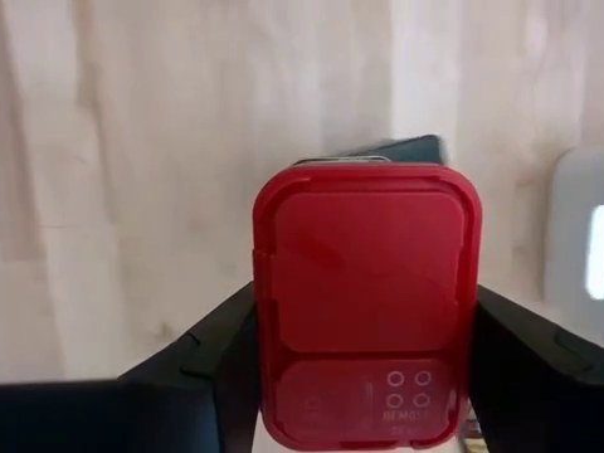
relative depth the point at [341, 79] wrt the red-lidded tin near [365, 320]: 18.6 centimeters
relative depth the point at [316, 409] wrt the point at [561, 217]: -18.2 centimeters
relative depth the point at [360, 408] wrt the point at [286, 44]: -17.5 centimeters
